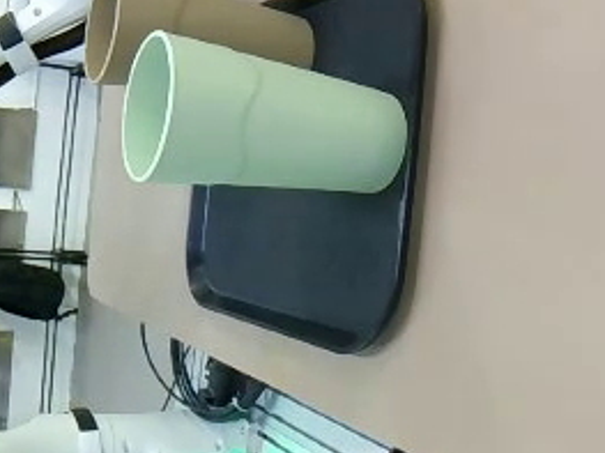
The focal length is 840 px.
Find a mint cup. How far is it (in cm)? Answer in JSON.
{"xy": [219, 116], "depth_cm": 43.5}
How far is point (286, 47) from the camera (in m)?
0.589
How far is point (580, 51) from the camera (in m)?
0.360
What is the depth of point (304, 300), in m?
0.608
